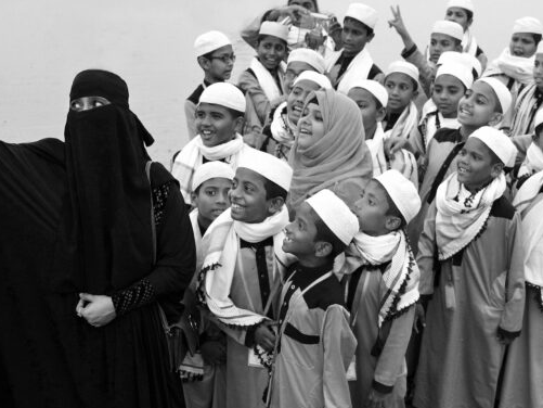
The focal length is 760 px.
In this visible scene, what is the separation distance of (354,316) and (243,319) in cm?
46

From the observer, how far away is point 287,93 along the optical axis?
555cm

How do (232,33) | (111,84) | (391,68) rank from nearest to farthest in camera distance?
(111,84)
(391,68)
(232,33)

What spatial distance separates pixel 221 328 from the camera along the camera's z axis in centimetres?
326

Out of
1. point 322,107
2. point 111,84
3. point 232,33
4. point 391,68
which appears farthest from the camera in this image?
point 232,33

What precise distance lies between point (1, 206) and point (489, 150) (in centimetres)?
203

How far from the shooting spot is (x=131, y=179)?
2.87m

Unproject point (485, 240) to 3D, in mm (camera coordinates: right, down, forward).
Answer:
(1015, 174, 3533)

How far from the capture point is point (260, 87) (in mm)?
5718

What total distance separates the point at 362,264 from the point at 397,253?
157mm

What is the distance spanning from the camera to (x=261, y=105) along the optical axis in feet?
18.5

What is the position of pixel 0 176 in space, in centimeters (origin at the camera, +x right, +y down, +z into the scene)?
(-95, -10, 284)

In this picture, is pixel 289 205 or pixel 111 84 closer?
pixel 111 84

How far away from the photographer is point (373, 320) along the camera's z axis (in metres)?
3.17

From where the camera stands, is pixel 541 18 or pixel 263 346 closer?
pixel 263 346

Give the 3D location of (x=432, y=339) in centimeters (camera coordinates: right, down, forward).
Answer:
(84, 70, 389)

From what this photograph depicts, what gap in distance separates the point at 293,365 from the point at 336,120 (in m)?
1.20

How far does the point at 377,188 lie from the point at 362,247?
250mm

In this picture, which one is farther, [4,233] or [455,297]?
[455,297]

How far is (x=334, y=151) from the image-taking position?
3629mm

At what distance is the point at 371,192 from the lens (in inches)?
120

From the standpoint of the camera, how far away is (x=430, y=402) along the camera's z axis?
3945mm

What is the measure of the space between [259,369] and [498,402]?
1.43m
